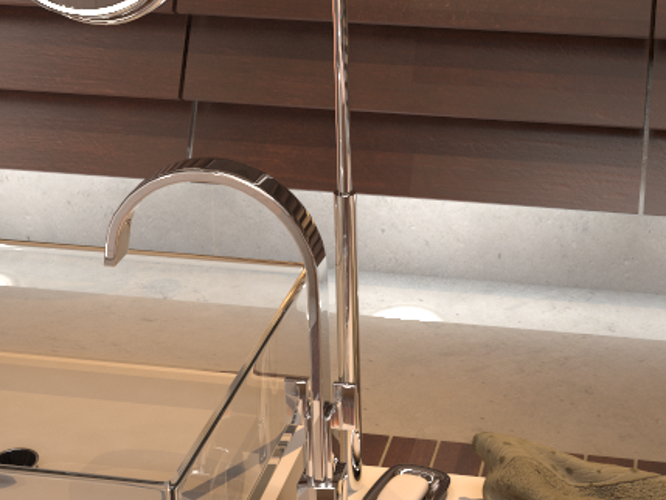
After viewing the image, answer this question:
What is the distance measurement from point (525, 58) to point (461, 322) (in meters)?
0.59

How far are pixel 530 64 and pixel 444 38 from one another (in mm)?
188

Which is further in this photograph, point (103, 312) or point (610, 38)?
point (610, 38)

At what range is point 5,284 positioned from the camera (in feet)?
4.17

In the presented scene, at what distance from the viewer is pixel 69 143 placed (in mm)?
3102

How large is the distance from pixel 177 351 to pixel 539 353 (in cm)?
154

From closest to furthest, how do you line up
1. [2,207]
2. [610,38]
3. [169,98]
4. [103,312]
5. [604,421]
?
[103,312]
[604,421]
[610,38]
[169,98]
[2,207]

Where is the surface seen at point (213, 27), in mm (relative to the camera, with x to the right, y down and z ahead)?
(-253, -475, 2951)

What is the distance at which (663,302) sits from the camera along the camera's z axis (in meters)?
3.02

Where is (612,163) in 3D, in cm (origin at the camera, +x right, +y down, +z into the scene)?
(58, -18, 282)

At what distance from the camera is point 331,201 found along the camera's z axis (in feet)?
10.4

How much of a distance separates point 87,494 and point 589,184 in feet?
6.76

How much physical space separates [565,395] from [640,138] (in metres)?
0.61

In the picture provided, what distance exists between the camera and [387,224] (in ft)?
10.4

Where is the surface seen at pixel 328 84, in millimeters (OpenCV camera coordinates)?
(-9, -346, 2881)

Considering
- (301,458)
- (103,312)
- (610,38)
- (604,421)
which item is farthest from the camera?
(610,38)

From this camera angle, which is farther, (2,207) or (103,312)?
(2,207)

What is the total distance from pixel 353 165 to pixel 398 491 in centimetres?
179

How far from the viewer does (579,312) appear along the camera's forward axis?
299 cm

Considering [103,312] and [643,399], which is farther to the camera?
[643,399]

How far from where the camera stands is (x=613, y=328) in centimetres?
292

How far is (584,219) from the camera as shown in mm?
3030

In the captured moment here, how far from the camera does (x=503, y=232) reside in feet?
10.1
